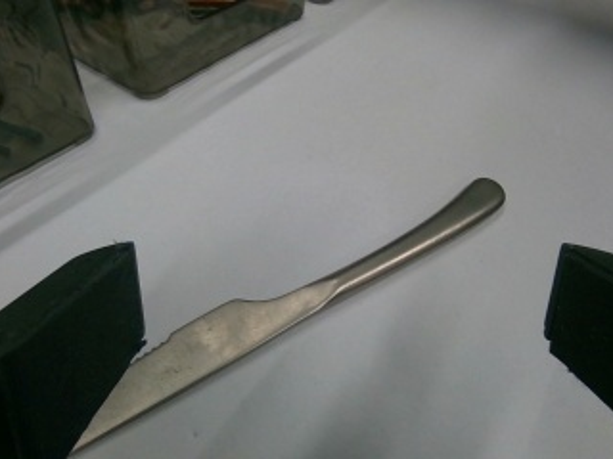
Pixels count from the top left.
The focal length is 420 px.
What's the camera's distance to the metal knife at (x=303, y=316)? -> 15.4 cm
Would the point at (x=246, y=71) be farther from the viewpoint than the point at (x=37, y=161)? -> yes
The point at (x=246, y=71) to the point at (x=598, y=412), how far? -> 23.7 cm
Between the point at (x=598, y=412) and the point at (x=295, y=192), what's closest to the camera? -> the point at (x=598, y=412)
In this picture, how far from the camera is the point at (x=320, y=327)? -> 15.2 cm
Please report the distance between the lens and the point at (x=395, y=217). -> 19.0 cm
